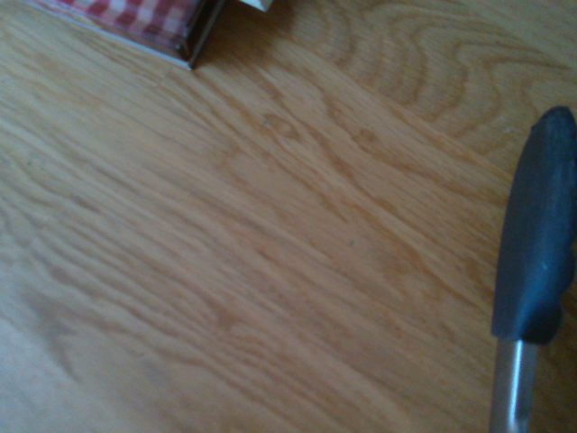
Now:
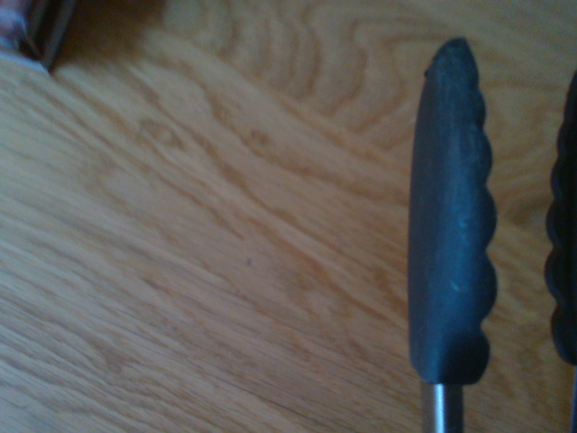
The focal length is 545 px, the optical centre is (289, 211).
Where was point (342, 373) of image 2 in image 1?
[428, 349]
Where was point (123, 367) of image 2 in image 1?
[236, 325]
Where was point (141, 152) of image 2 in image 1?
[262, 139]
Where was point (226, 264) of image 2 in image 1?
[330, 244]
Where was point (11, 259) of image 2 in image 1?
[146, 224]
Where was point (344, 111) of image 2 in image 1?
[447, 115]
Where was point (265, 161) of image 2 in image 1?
[371, 155]
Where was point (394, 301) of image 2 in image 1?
[480, 290]
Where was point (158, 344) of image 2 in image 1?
[267, 308]
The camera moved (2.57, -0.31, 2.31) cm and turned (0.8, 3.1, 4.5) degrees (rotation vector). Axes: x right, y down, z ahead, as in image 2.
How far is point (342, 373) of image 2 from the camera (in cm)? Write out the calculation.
Same point in image 1: (428, 349)
Lens distortion: small
Without the rotation = (428, 349) rotated by (-0.8, -3.1, -4.5) degrees = (408, 345)
Parallax in x = 408 - 342 = 66 px
Pixels from centre = 408 - 289 = 119 px
Depth = (focal length * move right - pixels from centre * move ahead) / parallax = (545 * 2.57 - 119 * 2.31) / 66 = (1400.65 - 274.89) / 66 = 1125.76 / 66 = 17.1 cm
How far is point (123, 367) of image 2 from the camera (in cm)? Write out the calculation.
Same point in image 1: (236, 325)
Lens distortion: small
Without the rotation = (236, 325) rotated by (-0.8, -3.1, -4.5) degrees = (215, 339)
Parallax in x = 215 - 123 = 92 px
Pixels from centre = 215 - 289 = -74 px
Depth = (focal length * move right - pixels from centre * move ahead) / parallax = (545 * 2.57 - (-74) * 2.31) / 92 = (1400.65 - (-170.94)) / 92 = 1571.59 / 92 = 17.1 cm
